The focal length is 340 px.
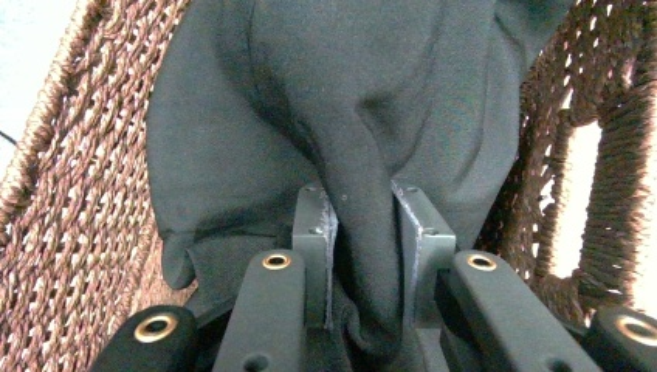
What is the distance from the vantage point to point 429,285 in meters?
0.076

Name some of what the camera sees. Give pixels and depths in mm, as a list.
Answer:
- woven basket wall (70, 192): 183 mm
- black cloth (364, 233): 82 mm

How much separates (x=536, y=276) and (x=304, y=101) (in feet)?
0.518

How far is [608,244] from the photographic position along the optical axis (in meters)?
0.129

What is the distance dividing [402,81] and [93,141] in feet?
0.606

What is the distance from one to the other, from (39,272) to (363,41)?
19.9cm

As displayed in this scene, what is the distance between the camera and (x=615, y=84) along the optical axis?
0.145 metres

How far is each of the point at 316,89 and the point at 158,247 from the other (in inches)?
9.25

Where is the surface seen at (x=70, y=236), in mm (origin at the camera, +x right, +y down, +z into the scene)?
(-145, 28, 188)

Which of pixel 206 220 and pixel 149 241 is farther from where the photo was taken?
pixel 149 241

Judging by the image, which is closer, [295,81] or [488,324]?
[488,324]

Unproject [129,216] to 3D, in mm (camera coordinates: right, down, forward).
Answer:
(-139, 21, 233)

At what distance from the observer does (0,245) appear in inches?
5.99

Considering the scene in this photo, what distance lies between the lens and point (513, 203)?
21.2 centimetres

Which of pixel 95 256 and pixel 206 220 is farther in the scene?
pixel 95 256

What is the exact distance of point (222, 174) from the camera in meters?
0.092

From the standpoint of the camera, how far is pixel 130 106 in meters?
0.209

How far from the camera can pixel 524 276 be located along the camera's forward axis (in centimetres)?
18.0
